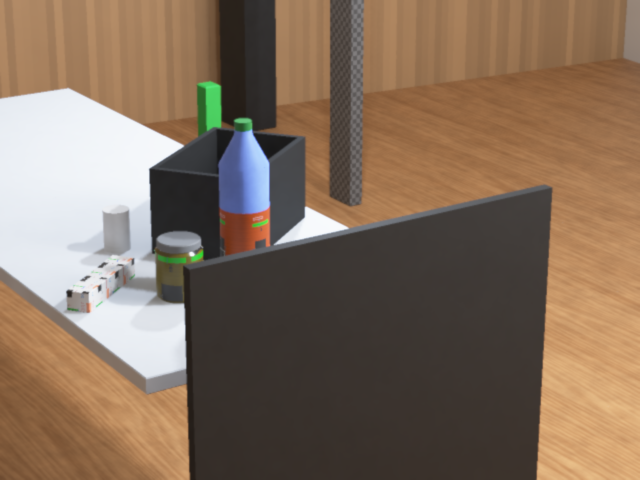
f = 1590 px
Which is the far one, the point at column 324, row 113 or the point at column 98, row 291?
The point at column 324, row 113.
what depth is the cylinder near column 116, row 228 at
Measure in feet.
Around 9.9 feet.
What's the distance from my viewpoint to the bottle near column 243, row 193? Measure in feet.
Around 9.1 feet.
